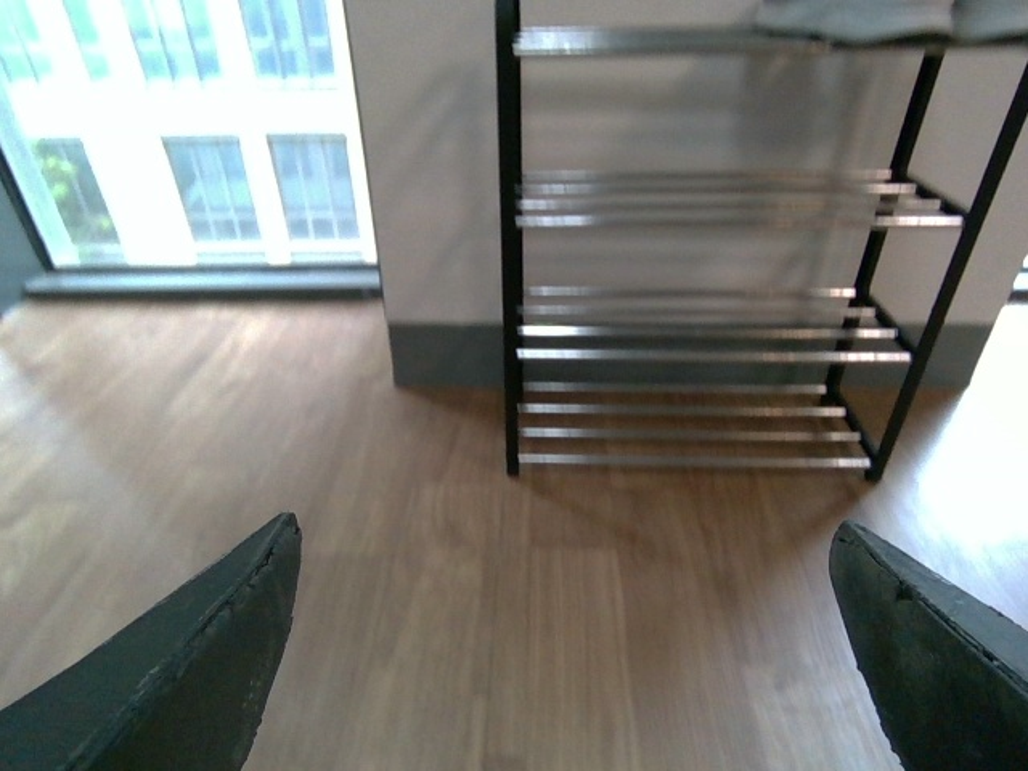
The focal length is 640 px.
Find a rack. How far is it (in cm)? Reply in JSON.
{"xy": [840, 325], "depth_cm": 99.2}
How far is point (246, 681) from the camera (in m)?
0.08
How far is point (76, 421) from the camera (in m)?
1.01
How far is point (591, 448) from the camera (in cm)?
92.3
